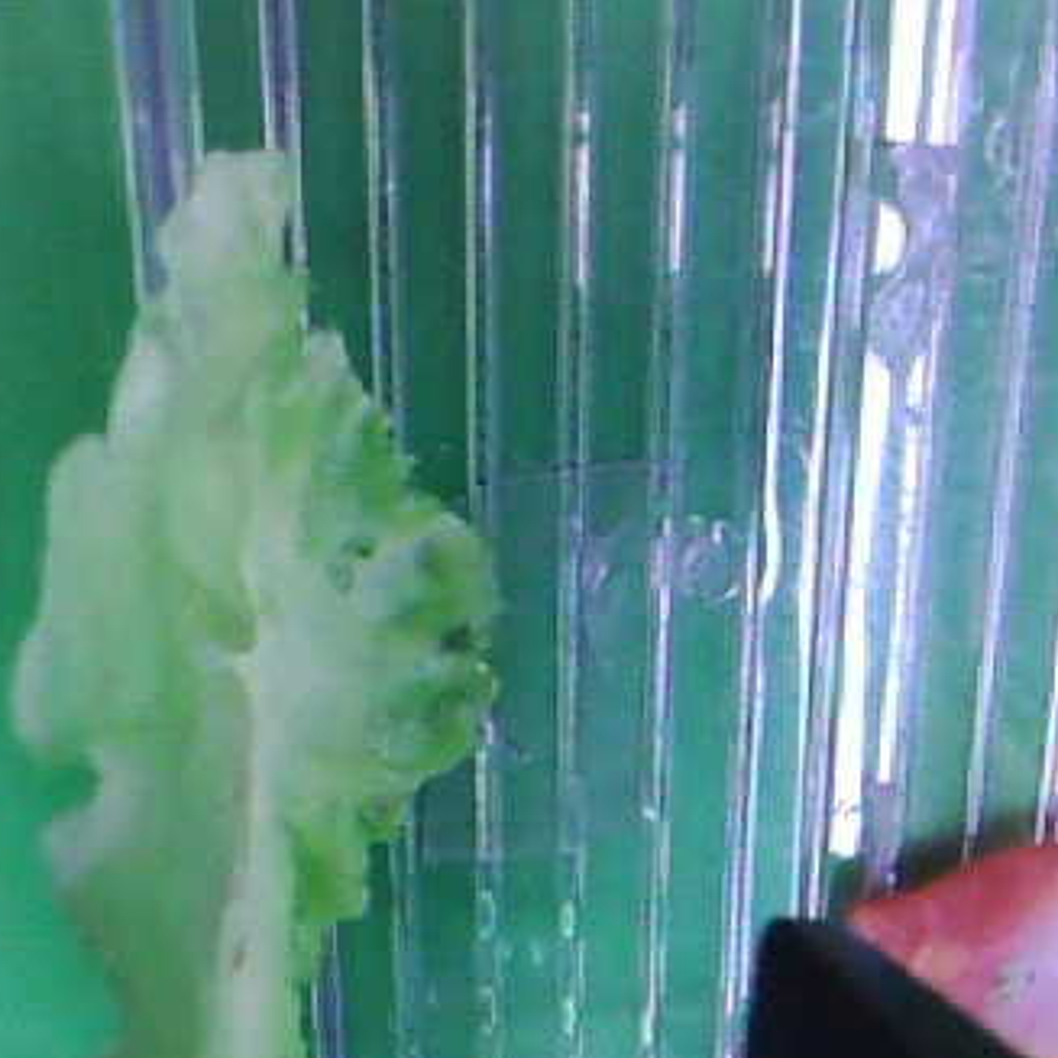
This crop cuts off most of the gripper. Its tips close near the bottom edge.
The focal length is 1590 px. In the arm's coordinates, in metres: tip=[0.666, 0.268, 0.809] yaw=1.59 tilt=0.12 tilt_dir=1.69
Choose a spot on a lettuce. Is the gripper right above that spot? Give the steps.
Lettuce: pixel (186, 668)
Going straight down, the gripper lands at: (215, 664)
Gap right in the image ≈ -0.009 m
Gap up in the image ≈ 0.033 m
Image right, in the arm's axes = (cos(yaw), sin(yaw)) = (cos(1.59), sin(1.59)) = (-0.019, 1.000)
Image up, in the arm's axes = (-sin(yaw), cos(yaw)) = (-1.000, -0.019)
Move = gap right · image right + gap up · image up = -0.009 · (-0.019, 1.000) + 0.033 · (-1.000, -0.019) = (-0.033, -0.010) m
Target = tip + move = (0.666, 0.268) + (-0.033, -0.010) = (0.633, 0.258) m
Distance to move = √((-0.033)² + (-0.010)²) = 0.034 m
Lined up (within 0.02 m)? 0.034 ≥ 0.02, so no
